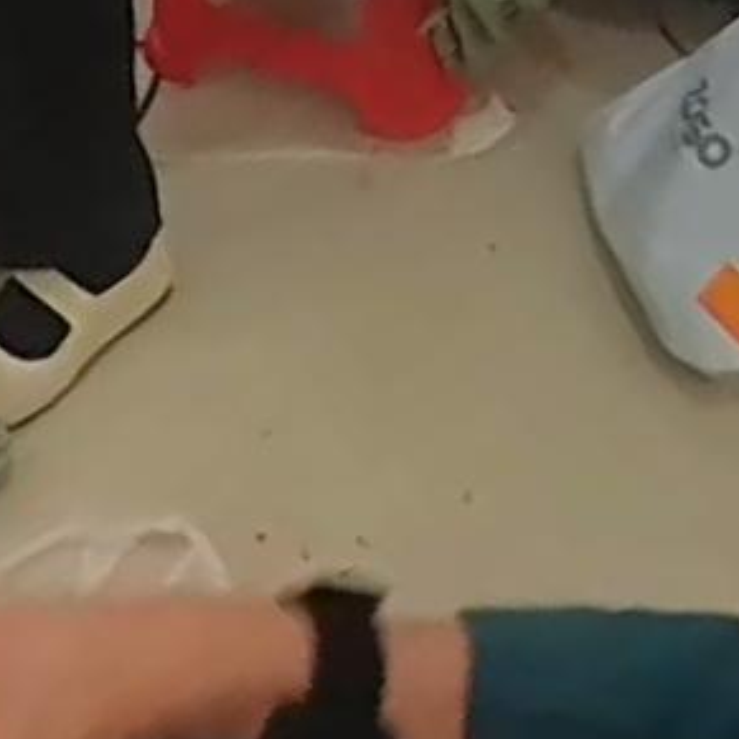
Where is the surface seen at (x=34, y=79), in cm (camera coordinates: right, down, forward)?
(-25.9, -22.3, 114.8)

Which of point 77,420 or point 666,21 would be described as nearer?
point 77,420

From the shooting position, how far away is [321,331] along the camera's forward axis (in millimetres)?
1131

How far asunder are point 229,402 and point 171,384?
45 millimetres

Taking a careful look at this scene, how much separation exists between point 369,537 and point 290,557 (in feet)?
0.196

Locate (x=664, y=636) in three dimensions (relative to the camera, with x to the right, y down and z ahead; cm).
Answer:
(8.6, 7.8, 43.0)

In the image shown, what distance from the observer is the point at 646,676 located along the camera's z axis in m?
0.417

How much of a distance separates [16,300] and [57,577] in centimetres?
23.5

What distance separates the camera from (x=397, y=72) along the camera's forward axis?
1.356 metres

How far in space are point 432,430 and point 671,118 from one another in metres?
0.332

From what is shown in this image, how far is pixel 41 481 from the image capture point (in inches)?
42.91

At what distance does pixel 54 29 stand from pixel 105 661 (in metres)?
0.833

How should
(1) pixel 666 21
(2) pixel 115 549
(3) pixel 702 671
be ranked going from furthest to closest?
(1) pixel 666 21, (2) pixel 115 549, (3) pixel 702 671

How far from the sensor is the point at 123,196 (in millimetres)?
1169

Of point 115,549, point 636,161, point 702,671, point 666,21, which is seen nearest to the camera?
point 702,671

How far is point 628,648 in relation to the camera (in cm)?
42.6

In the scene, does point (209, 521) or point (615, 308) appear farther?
point (615, 308)

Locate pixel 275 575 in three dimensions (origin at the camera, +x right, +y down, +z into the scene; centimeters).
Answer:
(-6.9, 15.1, 108.5)

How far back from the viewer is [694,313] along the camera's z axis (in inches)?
45.36

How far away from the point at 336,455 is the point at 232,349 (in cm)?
11.5

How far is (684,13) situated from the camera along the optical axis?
1.344 meters

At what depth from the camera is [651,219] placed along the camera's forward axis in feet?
3.979

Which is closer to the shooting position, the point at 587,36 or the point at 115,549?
the point at 115,549
